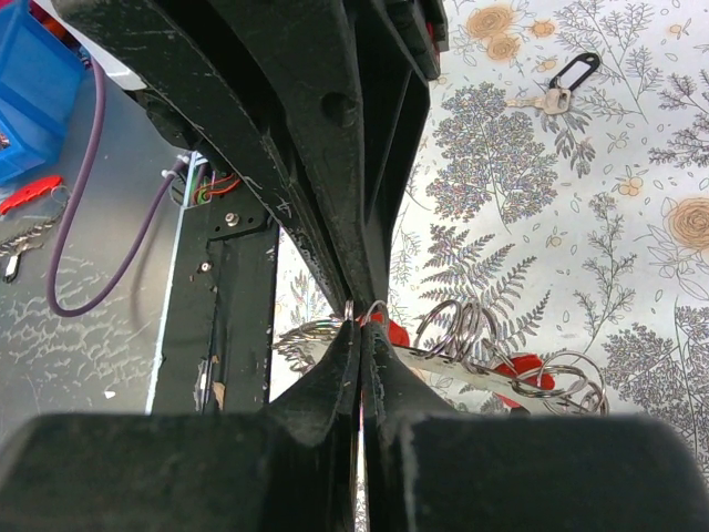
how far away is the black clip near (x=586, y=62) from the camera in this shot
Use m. 0.41 meters
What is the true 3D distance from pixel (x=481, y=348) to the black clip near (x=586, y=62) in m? 0.26 meters
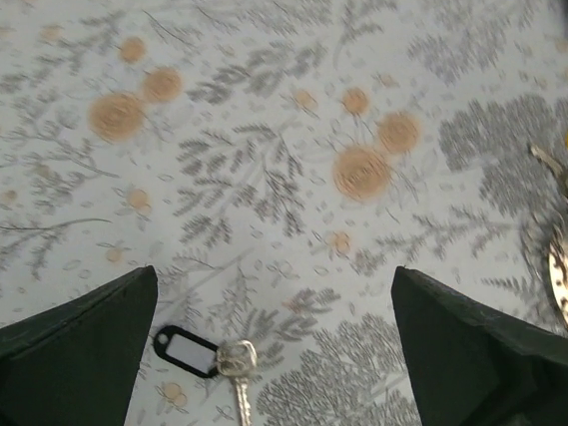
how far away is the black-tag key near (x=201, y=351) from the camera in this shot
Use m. 0.27 meters
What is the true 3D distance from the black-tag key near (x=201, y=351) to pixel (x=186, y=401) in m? 0.03 meters
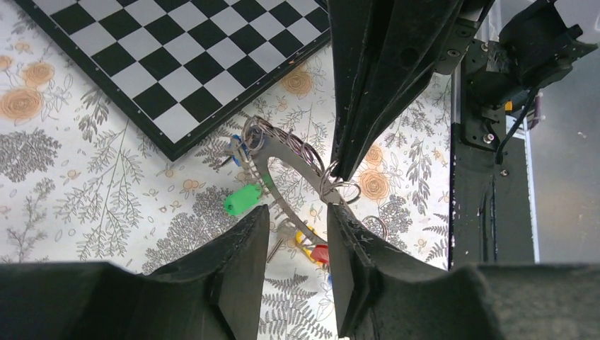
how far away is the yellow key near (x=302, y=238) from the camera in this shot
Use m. 0.34 meters
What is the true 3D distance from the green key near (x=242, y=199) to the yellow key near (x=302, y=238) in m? 0.08 meters
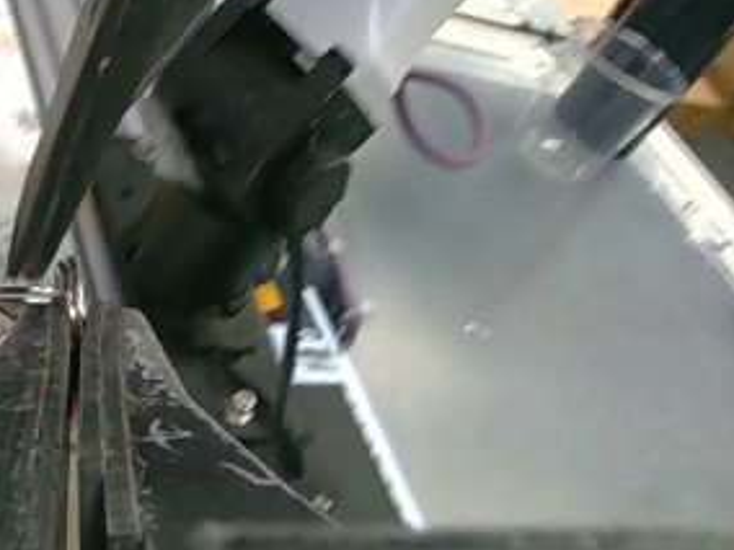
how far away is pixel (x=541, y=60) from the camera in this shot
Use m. 1.00 meters
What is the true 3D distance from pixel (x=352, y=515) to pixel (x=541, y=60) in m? 0.60 meters
